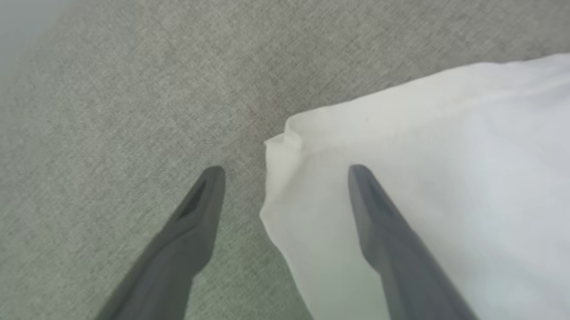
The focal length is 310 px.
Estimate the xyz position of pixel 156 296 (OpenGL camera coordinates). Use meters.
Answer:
(-0.025, -0.027, -0.063)

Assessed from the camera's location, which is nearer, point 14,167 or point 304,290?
point 304,290

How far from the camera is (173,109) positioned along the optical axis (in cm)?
13.8

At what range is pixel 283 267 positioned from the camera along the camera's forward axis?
119mm

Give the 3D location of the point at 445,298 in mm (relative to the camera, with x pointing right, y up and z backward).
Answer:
(32, -28, -61)

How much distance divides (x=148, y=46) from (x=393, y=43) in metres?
0.110

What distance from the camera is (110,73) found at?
5.87 inches

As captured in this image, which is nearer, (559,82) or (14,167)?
(559,82)

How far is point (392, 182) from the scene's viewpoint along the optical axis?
11.4cm

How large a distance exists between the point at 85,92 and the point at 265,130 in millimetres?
93

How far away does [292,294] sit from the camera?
0.117 metres

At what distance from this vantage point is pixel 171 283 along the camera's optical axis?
6.8cm

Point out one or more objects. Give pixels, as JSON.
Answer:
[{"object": "sleeve", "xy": [498, 176]}]

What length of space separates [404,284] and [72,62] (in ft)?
0.580

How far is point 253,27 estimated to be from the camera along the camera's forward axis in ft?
0.443

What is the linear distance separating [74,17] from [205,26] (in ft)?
0.257

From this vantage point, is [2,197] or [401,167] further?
[2,197]

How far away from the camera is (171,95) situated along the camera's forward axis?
0.139 m
